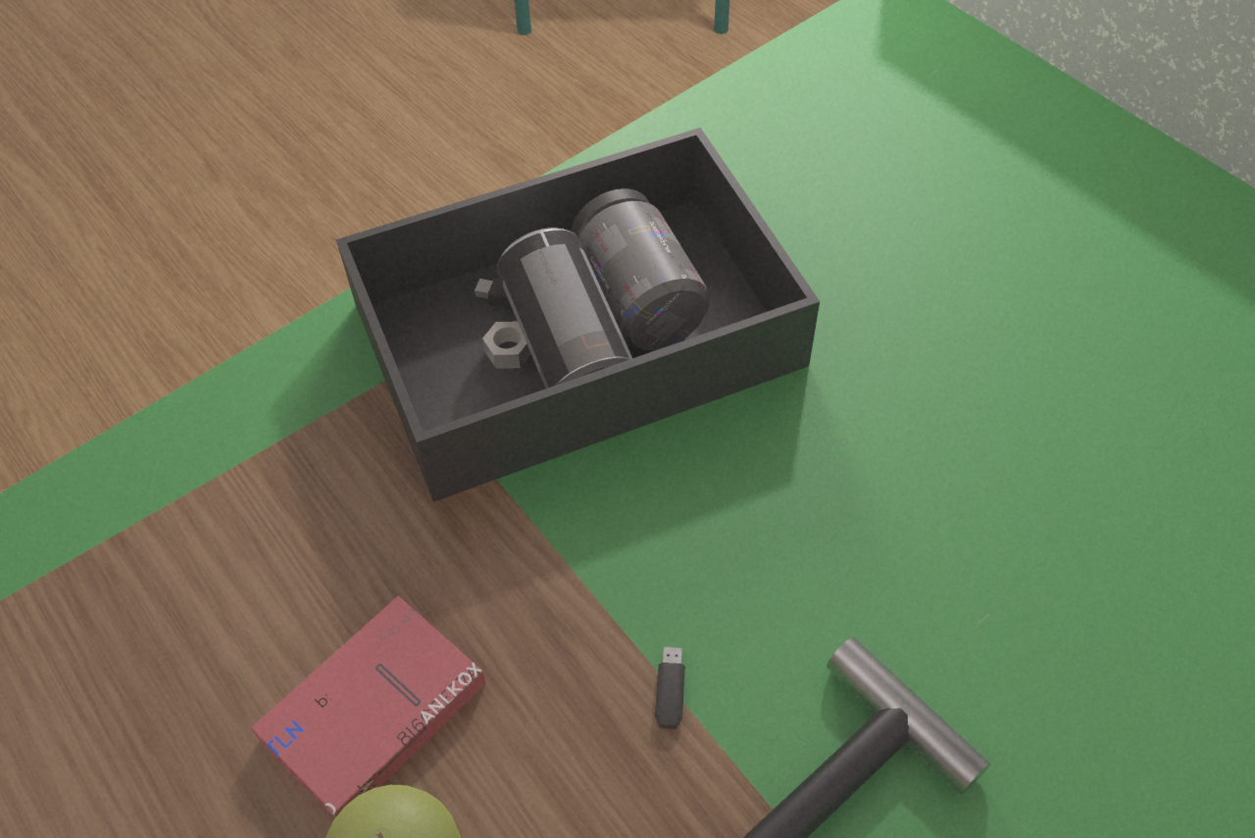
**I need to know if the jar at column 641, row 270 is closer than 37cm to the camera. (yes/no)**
no

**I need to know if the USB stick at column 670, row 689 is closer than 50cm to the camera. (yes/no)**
no

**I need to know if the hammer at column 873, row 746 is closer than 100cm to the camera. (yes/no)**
yes

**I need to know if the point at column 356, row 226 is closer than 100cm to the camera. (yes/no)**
no

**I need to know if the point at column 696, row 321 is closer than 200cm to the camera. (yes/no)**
yes

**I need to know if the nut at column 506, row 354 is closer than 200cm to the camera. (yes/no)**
yes

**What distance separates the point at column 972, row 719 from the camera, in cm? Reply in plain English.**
From the viewpoint of this photo, the point at column 972, row 719 is 77.7cm away.

